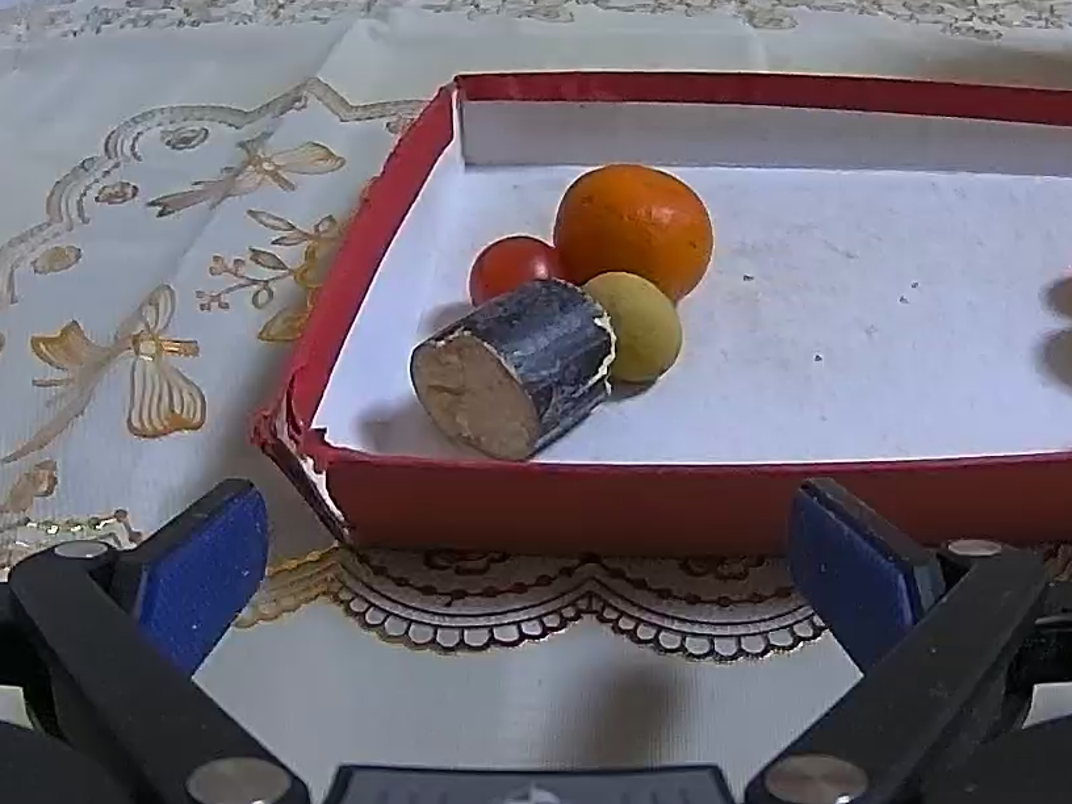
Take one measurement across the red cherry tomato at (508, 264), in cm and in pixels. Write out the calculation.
Actual size ≈ 2.4 cm
Edge pixels: (469, 278), (553, 249)
Apparent size = sqrt((553 - 469)^2 + (278 - 249)^2) = 89 px
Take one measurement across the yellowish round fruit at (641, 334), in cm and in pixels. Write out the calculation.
Actual size ≈ 2.7 cm
Edge pixels: (621, 272), (655, 378)
Apparent size = sqrt((655 - 621)^2 + (378 - 272)^2) = 111 px
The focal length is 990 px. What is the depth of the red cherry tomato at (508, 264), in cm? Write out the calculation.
Distance from the camera = focal length * actual size / apparent size = 990 * 2.4 / 89 = 26.7 cm
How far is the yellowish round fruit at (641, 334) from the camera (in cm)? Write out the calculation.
Distance from the camera = focal length * actual size / apparent size = 990 * 2.7 / 111 = 24.1 cm
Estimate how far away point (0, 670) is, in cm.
8.6
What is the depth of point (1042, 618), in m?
0.09
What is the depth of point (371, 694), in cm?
16.9
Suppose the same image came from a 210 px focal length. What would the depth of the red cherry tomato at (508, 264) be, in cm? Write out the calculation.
Distance from the camera = focal length * actual size / apparent size = 210 * 2.4 / 89 = 5.7 cm
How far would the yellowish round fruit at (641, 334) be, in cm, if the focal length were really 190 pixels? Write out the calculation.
Distance from the camera = focal length * actual size / apparent size = 190 * 2.7 / 111 = 4.6 cm
